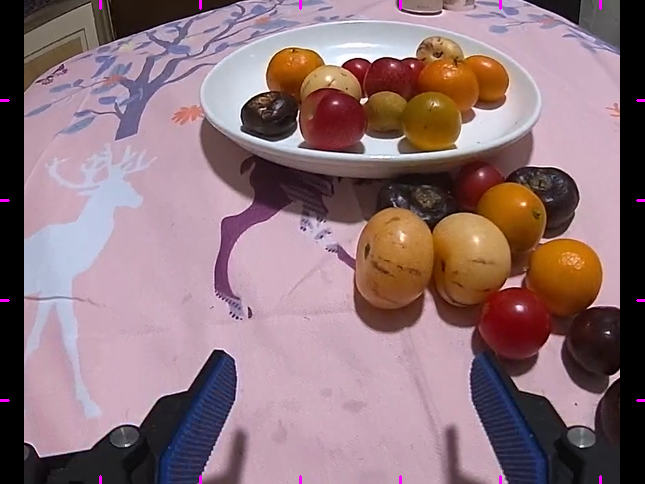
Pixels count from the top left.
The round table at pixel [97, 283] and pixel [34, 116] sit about 35 cm from each other.
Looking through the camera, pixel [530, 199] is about 17 cm away.
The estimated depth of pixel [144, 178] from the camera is 27 cm.
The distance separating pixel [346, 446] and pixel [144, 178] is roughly 23 cm.
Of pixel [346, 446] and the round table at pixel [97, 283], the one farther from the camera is the round table at pixel [97, 283].
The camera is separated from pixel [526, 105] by 25 cm.
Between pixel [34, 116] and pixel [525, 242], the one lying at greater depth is pixel [34, 116].
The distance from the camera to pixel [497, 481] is 12 cm.
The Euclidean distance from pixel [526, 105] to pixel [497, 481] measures 25 cm.
